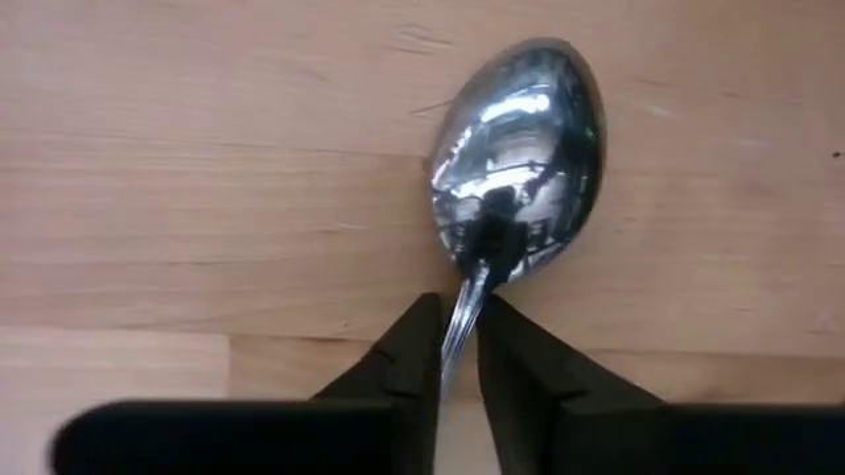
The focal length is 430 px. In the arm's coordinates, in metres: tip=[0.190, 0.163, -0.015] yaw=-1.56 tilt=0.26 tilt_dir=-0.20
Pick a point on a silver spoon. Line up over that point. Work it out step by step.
Silver spoon: at (522, 147)
Where the gripper would land: (463, 312)
Gap right in the image ~ 0.010 m
Gap up in the image ~ 0.040 m
Image right, in the arm's axes = (cos(yaw), sin(yaw)) = (cos(-1.56), sin(-1.56)) = (0.011, -1.000)
Image up, in the arm's axes = (-sin(yaw), cos(yaw)) = (1.000, 0.011)
Move = gap right * image right + gap up * image up = 0.010 * (0.011, -1.000) + 0.040 * (1.000, 0.011) = (0.040, -0.010) m
New position = tip + move = (0.190, 0.163) + (0.040, -0.010) = (0.230, 0.153) m
Distance to move = sqrt(0.040**2 + (-0.010)**2) = 0.041 m
Lined up before the move (within 0.02 m)? 0.041 >= 0.02, so no
